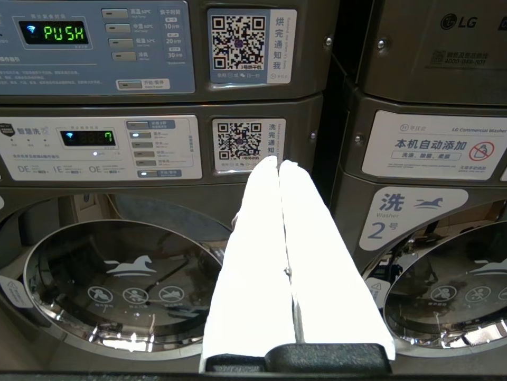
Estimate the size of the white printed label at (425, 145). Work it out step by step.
Physical span: about 19.2 cm
Edges: (369, 143), (505, 150)
Span in pixels = sqrt((505 - 369)^2 + (150 - 143)^2) = 136 px
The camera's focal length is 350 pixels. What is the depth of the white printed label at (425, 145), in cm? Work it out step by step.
Depth = focal length * physical span / span in pixels = 350 * 19.2 / 136 = 49.4 cm
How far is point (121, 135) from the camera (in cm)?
46.8
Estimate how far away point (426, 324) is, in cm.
82.8
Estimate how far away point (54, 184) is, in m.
0.521
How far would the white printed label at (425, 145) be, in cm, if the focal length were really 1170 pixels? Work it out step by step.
Depth = focal length * physical span / span in pixels = 1170 * 19.2 / 136 = 165.2 cm
